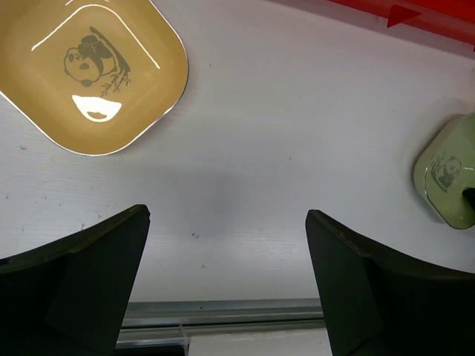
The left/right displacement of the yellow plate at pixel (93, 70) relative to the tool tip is 5.1 inches left.
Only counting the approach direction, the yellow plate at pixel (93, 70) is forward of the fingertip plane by 6.6 inches.
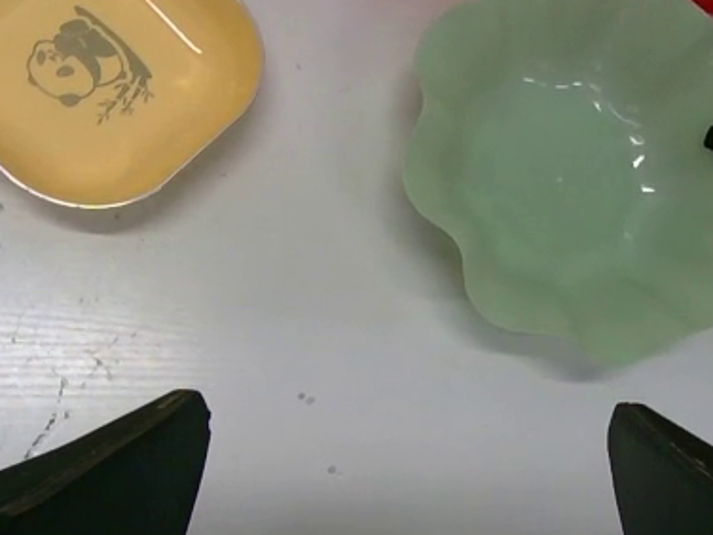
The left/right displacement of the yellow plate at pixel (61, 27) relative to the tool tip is 7.2 inches left.
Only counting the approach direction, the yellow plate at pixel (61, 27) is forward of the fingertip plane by 10.5 inches.
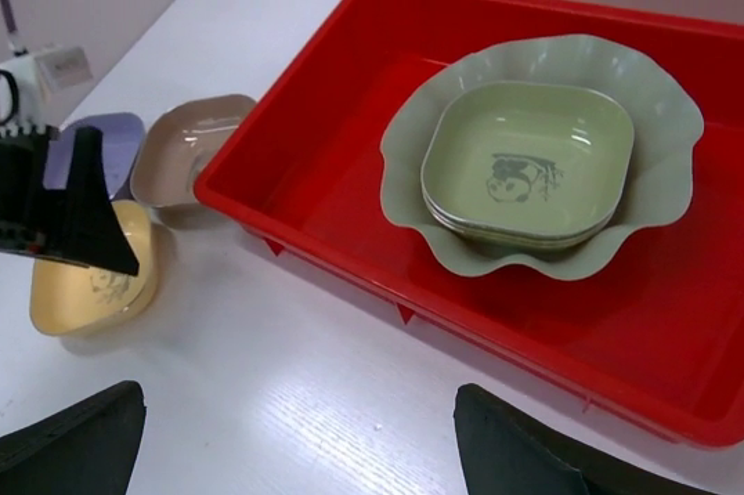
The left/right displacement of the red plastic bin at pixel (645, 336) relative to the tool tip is 9.3 inches right.
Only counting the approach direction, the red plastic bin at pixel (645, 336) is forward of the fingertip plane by 6.3 inches.
